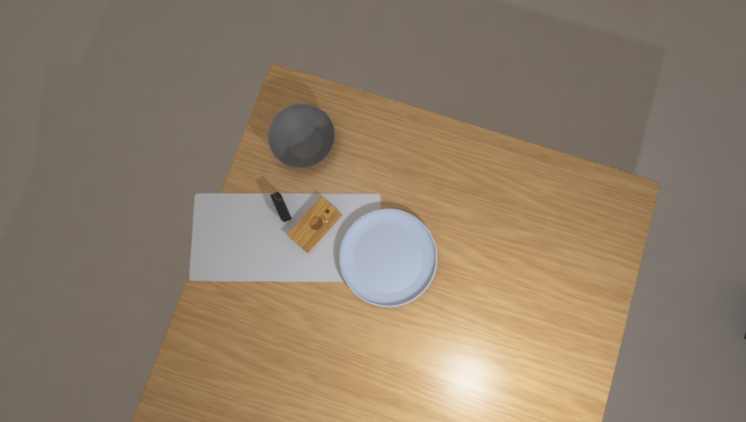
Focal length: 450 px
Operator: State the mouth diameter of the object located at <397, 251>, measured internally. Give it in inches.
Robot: about 9 inches
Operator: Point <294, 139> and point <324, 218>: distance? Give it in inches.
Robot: about 9 inches
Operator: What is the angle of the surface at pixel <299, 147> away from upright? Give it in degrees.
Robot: about 90°
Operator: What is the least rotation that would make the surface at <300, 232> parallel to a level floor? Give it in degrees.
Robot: about 0°
